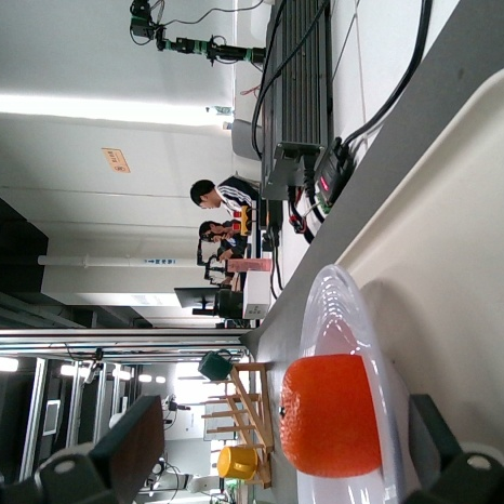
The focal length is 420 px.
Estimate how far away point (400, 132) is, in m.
0.24
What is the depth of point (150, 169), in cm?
387.2
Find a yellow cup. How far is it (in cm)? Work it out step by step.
Pixel: (236, 462)
Edge pixels: (217, 463), (256, 463)
Apparent span = 256 − 217 = 39 px
Real span ≈ 8.8 cm
Depth = focal length × real span ÷ apparent span = 420 × 8.8 ÷ 39 = 94.8 cm
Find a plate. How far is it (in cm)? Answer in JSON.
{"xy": [332, 303], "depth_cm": 27.2}
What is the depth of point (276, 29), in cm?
51.6
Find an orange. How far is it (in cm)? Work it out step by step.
Pixel: (330, 440)
Edge pixels: (319, 356), (334, 475)
Apparent span = √((334 − 319)² + (475 − 356)²) = 120 px
Real span ≈ 6.3 cm
Depth = focal length × real span ÷ apparent span = 420 × 6.3 ÷ 120 = 22.1 cm
